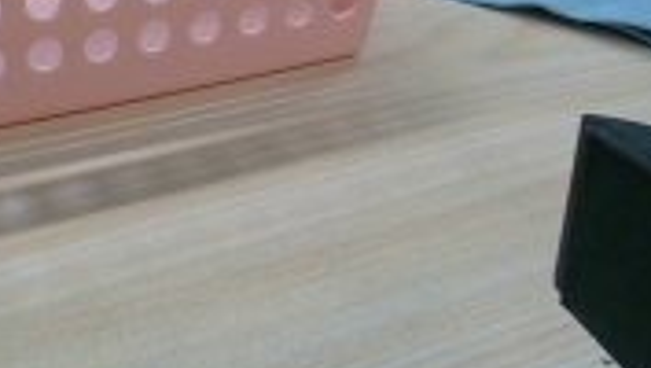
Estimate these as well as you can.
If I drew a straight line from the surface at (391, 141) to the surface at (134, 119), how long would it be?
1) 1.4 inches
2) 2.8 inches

2) 2.8 inches

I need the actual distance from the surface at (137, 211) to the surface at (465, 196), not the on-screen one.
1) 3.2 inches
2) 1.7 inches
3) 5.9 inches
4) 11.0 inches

1) 3.2 inches

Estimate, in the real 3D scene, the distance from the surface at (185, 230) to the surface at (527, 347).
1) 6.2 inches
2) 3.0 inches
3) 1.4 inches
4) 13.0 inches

2) 3.0 inches

